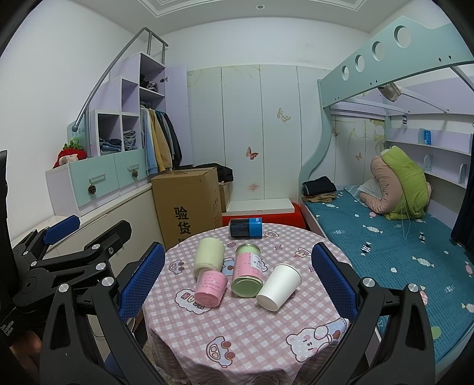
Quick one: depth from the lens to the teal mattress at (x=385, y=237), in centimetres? Approx. 88.3 cm
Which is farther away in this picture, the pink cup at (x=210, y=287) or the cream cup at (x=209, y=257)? The cream cup
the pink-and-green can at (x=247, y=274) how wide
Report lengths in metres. Approx. 0.063 m
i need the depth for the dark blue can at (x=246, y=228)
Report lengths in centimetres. Approx. 59.8 cm
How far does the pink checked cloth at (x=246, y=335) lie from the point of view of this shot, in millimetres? Approx. 262 mm
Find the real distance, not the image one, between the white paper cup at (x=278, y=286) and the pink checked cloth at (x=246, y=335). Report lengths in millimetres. Approx. 116 mm
